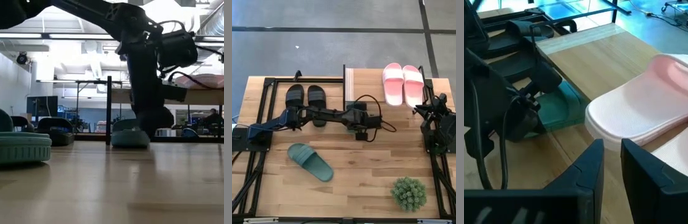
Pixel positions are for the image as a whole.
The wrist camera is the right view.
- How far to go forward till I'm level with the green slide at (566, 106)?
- Something like 30.0 centimetres.
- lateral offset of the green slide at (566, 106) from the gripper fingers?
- Just about 7.1 centimetres left.
